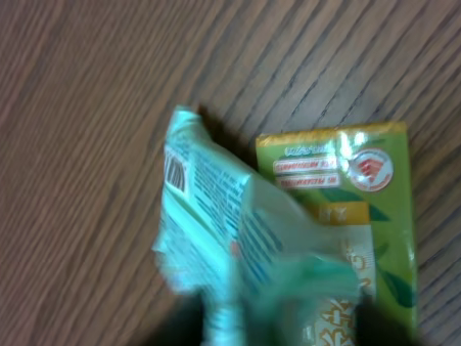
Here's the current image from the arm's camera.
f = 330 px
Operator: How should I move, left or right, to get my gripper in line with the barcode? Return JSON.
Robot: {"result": "left"}
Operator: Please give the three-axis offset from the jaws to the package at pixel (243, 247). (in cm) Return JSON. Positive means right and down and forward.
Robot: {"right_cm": -1.0, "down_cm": -1.3, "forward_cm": 0.9}
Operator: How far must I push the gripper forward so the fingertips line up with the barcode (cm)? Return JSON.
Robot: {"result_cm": 6.5}
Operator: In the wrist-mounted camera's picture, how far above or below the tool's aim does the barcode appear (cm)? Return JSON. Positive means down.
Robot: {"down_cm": -1.5}
